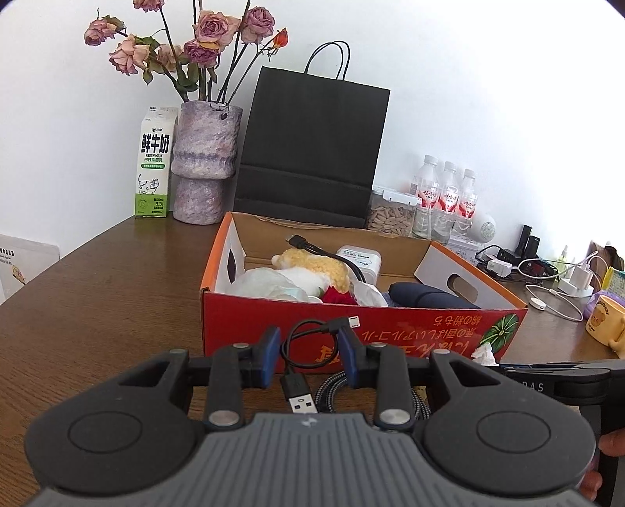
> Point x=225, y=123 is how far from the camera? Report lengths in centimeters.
Its depth is about 48.4 cm.
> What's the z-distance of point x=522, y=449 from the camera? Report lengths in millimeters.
About 38 mm.
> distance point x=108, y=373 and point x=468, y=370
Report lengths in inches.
Roughly 9.1 in.
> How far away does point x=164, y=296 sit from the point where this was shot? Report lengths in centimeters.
29.1 cm.
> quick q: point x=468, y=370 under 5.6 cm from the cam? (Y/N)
N
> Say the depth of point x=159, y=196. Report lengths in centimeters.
Estimated at 53.4 cm.
